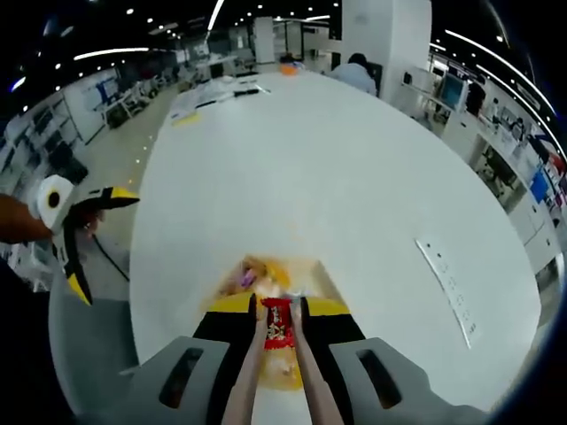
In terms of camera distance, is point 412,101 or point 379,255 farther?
point 412,101

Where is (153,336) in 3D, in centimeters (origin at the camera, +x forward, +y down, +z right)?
(21.7, 21.4, -22.0)

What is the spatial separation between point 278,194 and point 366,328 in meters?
0.31

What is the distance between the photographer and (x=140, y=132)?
2.87 meters

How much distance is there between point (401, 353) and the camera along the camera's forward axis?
0.614 feet

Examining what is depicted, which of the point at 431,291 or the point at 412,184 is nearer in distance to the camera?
the point at 431,291

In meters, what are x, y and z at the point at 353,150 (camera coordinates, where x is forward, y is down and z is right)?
(0.496, -0.185, 0.214)

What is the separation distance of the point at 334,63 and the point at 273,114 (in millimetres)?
3091

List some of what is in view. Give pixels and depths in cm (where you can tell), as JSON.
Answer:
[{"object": "container", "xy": [275, 276], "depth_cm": 25.8}, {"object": "red snack packet", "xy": [277, 322]}]

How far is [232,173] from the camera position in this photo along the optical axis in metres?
0.45

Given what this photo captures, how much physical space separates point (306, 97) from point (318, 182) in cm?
63.2

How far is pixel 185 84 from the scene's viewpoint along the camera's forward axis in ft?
13.12

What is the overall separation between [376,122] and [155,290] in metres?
0.89

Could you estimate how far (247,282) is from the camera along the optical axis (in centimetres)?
25.8

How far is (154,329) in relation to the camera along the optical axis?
22.5cm

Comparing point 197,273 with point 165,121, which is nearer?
point 197,273

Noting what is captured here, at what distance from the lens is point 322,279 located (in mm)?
261

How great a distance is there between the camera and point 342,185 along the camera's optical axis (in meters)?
0.41
